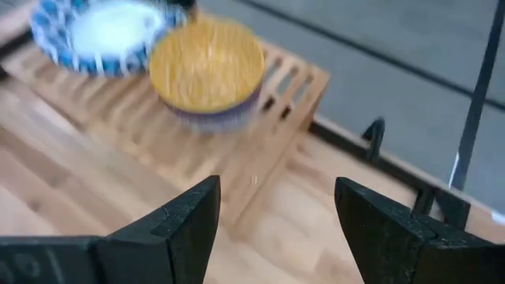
Determine whether the wide blue-and-white bowl near [57, 13] must move left or right to become horizontally centred in the image.
[1] right [2] left
1
In the frame, is the patterned bowl near [207, 60] left or right of the gripper jaws?
[1] right [2] left
2
To bring the patterned bowl near [207, 60] over to the wide blue-and-white bowl near [57, 13], does the robot need to move it down or up in the image?
[1] down [2] up
2
